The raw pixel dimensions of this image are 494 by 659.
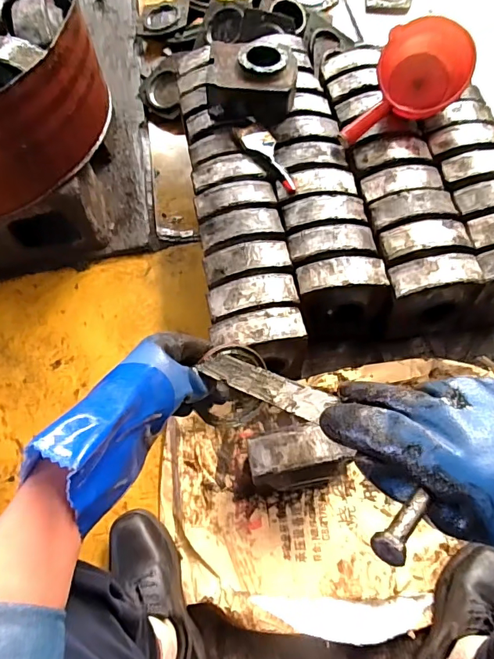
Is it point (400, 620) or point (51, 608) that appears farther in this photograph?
point (400, 620)

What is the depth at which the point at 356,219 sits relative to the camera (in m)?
0.791

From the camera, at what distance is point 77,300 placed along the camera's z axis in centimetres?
92.0

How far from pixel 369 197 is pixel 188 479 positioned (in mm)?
604

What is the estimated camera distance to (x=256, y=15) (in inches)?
41.58

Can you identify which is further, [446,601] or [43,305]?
[43,305]

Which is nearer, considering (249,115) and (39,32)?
(39,32)

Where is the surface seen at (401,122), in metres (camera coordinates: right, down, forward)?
(0.309, -0.412, 0.873)

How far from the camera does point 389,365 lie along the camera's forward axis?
0.795 metres

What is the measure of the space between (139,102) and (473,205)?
83.5 centimetres

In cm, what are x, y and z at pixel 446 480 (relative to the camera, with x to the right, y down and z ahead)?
(11.5, 8.7, 25.2)

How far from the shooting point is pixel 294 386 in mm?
377

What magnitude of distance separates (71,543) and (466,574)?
0.593 m

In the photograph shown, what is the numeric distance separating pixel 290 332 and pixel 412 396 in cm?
42.3

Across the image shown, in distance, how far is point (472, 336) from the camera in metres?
0.827

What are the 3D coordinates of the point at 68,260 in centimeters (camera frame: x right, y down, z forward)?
(-38.2, -14.9, 94.0)

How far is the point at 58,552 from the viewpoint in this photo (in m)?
0.292

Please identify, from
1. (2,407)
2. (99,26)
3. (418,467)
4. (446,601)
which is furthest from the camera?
(99,26)

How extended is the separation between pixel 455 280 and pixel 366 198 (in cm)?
23.0

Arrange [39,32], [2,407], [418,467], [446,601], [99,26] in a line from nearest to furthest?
[418,467], [446,601], [39,32], [2,407], [99,26]

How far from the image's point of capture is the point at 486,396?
0.906 ft

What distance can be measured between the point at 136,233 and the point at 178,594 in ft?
2.265

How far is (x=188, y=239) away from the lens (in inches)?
38.64
